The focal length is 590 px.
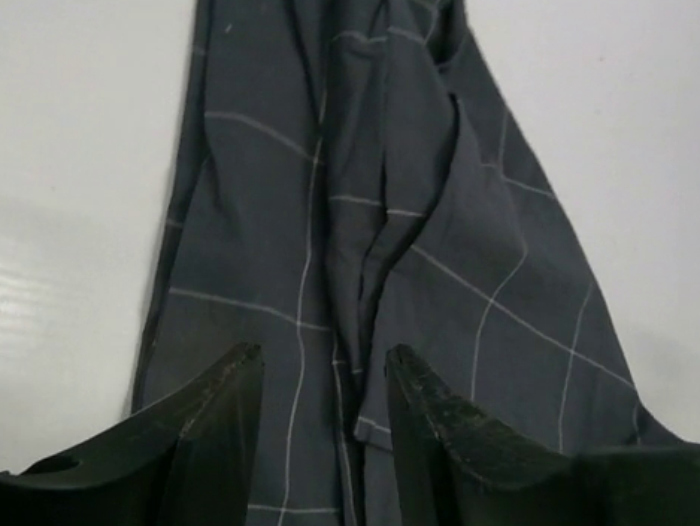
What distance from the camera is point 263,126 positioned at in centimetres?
29.0

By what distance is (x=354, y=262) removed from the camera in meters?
0.301

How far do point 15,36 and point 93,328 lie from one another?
0.400ft

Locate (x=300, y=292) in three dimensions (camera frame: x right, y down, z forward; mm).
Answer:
(-24, 15, 289)

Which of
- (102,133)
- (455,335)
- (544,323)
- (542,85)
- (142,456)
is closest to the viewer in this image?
(142,456)

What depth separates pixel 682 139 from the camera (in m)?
0.541

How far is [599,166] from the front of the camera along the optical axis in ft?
1.492

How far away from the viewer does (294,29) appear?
309 mm

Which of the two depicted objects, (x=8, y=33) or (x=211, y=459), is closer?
(x=211, y=459)

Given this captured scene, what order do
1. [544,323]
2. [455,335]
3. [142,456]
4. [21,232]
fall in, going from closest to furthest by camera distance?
[142,456]
[21,232]
[455,335]
[544,323]

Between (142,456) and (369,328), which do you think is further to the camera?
(369,328)

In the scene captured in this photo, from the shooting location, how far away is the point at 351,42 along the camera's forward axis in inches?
12.18

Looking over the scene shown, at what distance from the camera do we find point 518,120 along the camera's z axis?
0.407 meters

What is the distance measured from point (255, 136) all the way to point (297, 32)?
0.216 feet

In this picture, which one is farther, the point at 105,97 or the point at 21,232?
the point at 105,97

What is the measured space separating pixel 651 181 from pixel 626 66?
0.330 feet

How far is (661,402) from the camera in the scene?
45.4 centimetres

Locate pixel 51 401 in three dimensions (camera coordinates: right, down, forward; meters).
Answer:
(-0.115, 0.053, 0.221)

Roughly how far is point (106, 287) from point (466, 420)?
19.0 cm

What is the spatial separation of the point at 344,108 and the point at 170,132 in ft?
0.286

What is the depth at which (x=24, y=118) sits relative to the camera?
234 mm

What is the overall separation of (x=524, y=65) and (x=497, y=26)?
0.033 m

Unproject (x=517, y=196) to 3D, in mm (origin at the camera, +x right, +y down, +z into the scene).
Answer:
(109, -43, 382)
